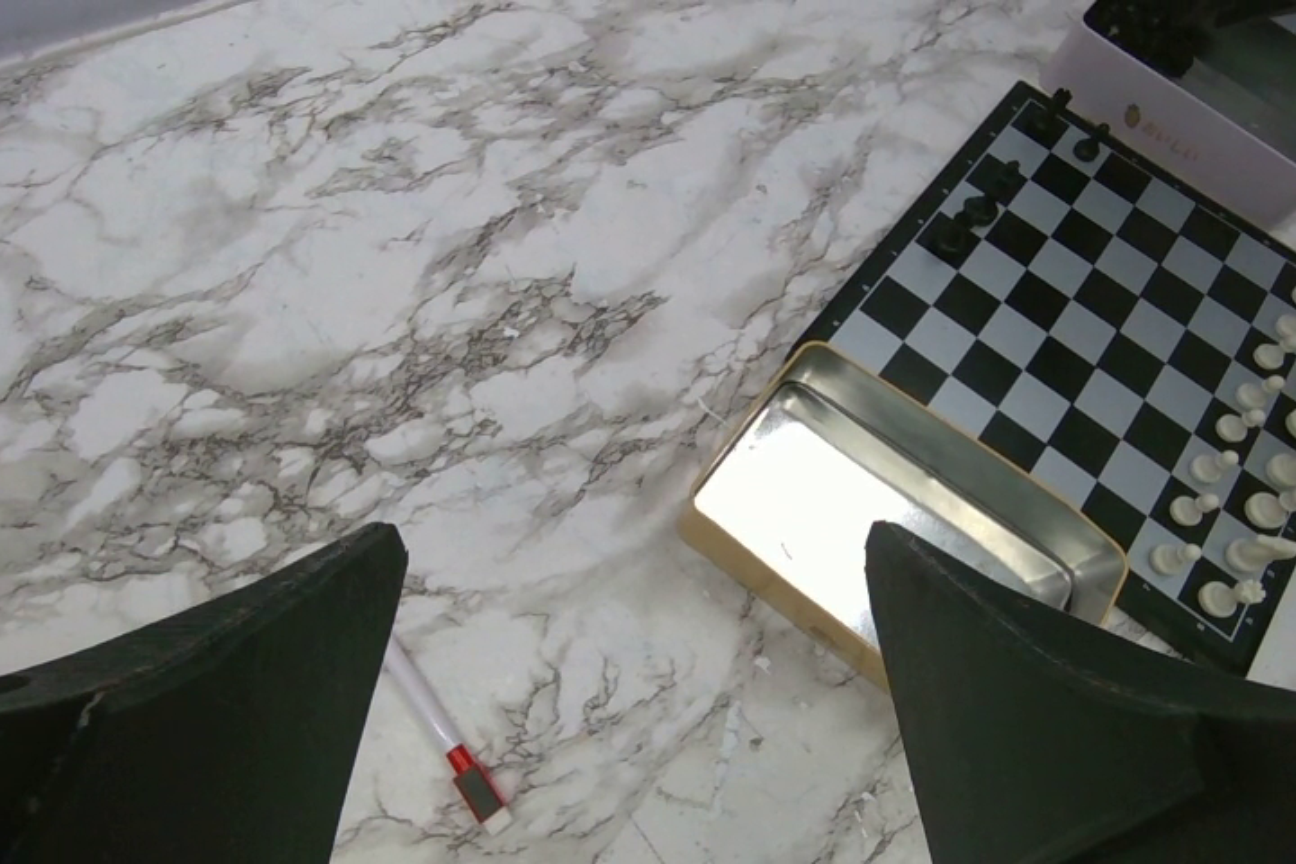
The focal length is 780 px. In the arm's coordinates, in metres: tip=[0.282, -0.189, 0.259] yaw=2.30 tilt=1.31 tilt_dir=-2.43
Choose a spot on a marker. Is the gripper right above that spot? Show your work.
Marker: at (474, 783)
Spot straight below the gripper: (601, 697)
Offset right in the image ≈ -0.054 m
Offset up in the image ≈ -0.038 m
Image right, in the arm's axes = (cos(yaw), sin(yaw)) = (cos(2.30), sin(2.30)) = (-0.666, 0.746)
Image up, in the arm's axes = (-sin(yaw), cos(yaw)) = (-0.746, -0.666)
Move = offset right × image right + offset up × image up = -0.054 × (-0.666, 0.746) + (-0.038) × (-0.746, -0.666) = (0.064, -0.015) m
New position = tip + move = (0.282, -0.189) + (0.064, -0.015) = (0.346, -0.204) m
Distance to move = √(0.064² + (-0.015)²) = 0.066 m
Lined up (within 0.02 m)? 0.066 ≥ 0.02, so no
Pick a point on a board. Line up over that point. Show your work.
Board: at (1068, 333)
Spot straight below the gripper: (601, 697)
Offset right in the image ≈ 0.263 m
Offset up in the image ≈ 0.202 m
Image right, in the arm's axes = (cos(yaw), sin(yaw)) = (cos(2.30), sin(2.30)) = (-0.666, 0.746)
Image up, in the arm's axes = (-sin(yaw), cos(yaw)) = (-0.746, -0.666)
Move = offset right × image right + offset up × image up = 0.263 × (-0.666, 0.746) + 0.202 × (-0.746, -0.666) = (-0.326, 0.062) m
New position = tip + move = (0.282, -0.189) + (-0.326, 0.062) = (-0.044, -0.127) m
Distance to move = √((-0.326)² + 0.062²) = 0.332 m
Already lined up (within 0.02 m)? 0.332 ≥ 0.02, so no
